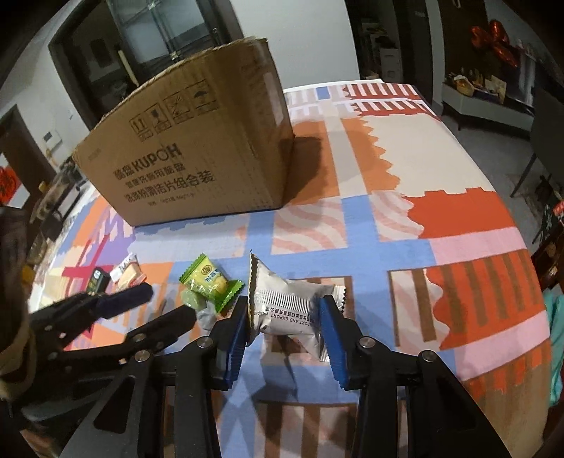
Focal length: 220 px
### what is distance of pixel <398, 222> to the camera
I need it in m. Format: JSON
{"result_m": 0.161}

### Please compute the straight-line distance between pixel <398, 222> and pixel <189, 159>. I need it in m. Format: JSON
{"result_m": 0.179}

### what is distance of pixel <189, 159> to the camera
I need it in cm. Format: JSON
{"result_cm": 15.7}

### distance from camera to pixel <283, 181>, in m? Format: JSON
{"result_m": 0.207}

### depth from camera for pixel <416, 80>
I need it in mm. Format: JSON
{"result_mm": 1883}

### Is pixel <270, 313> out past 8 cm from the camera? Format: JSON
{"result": true}

